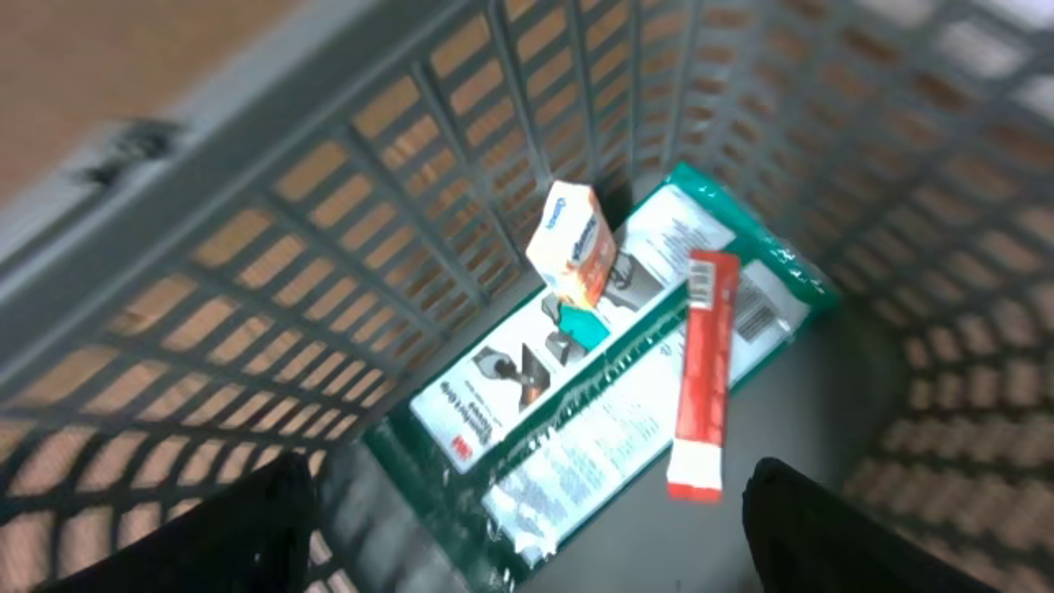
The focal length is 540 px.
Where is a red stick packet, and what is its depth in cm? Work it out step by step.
Location: (694, 471)
Edge pixels: (693, 499), (712, 253)
Apparent span = sqrt((712 - 693)^2 + (499 - 253)^2) = 247 px
Physical span: about 15.5 cm
Distance from the camera = focal length * physical span / apparent span = 540 * 15.5 / 247 = 33.9 cm
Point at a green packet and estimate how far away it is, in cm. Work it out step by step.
Location: (521, 438)
Edge pixels: (423, 525), (768, 231)
Apparent span = sqrt((768 - 423)^2 + (525 - 231)^2) = 453 px
Physical span: about 29.6 cm
Distance from the camera = focal length * physical span / apparent span = 540 * 29.6 / 453 = 35.3 cm
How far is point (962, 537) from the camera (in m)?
0.210
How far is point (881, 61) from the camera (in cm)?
22.7
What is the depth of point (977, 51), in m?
0.197
